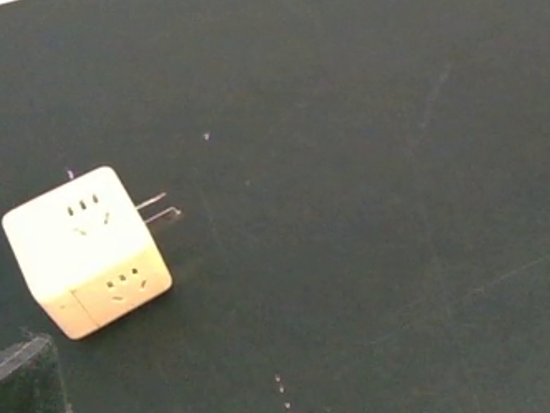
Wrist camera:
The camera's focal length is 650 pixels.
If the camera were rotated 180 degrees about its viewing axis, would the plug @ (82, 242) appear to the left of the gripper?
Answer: no
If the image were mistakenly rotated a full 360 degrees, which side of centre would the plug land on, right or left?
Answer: left
